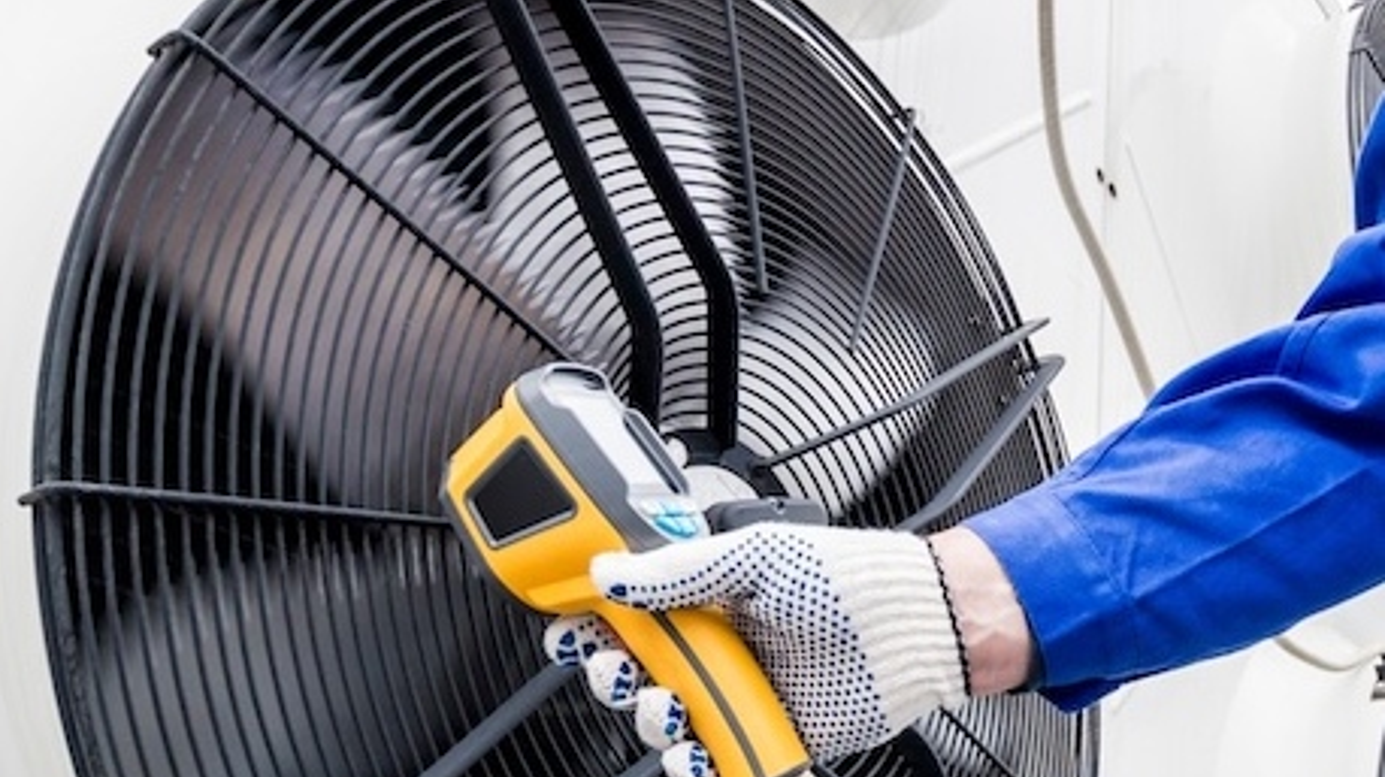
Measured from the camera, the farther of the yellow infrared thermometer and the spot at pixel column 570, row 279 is the spot at pixel column 570, row 279.
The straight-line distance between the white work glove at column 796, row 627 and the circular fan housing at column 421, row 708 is 20 centimetres.
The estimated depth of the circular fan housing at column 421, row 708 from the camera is 130 centimetres.
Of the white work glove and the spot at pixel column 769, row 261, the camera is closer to the white work glove.
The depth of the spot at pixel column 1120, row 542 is 125 centimetres.
